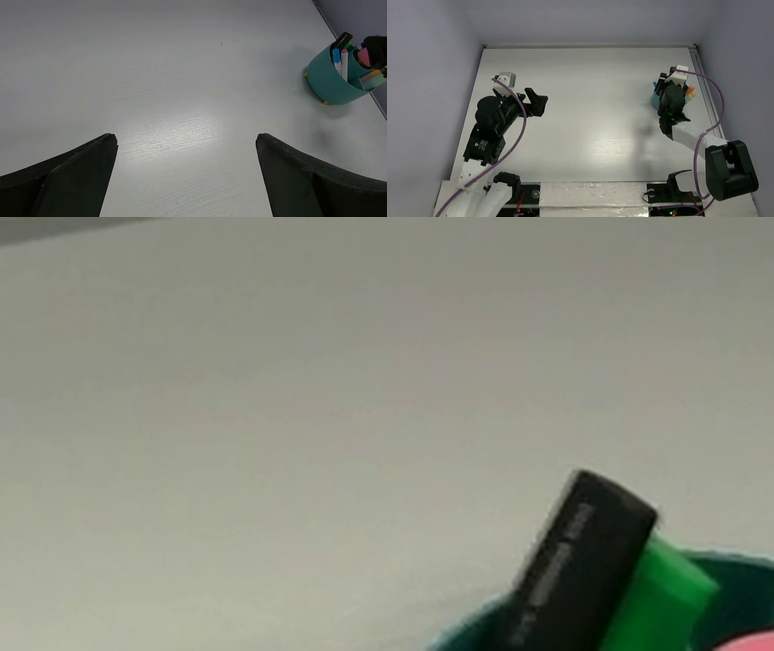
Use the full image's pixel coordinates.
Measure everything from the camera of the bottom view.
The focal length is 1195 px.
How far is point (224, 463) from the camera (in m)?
0.40
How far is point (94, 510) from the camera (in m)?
0.39
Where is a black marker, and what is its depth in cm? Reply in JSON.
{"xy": [567, 598], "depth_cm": 24.3}
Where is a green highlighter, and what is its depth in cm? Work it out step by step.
Location: (658, 616)
Endpoints: (625, 600), (694, 631)
Span in the image = sqrt((694 - 625)**2 + (631 - 600)**2) = 76 px
Real span ~ 1.5 cm
Depth = focal length * real span / span in the image = 1195 * 1.5 / 76 = 23.6 cm
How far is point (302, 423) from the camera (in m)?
0.41
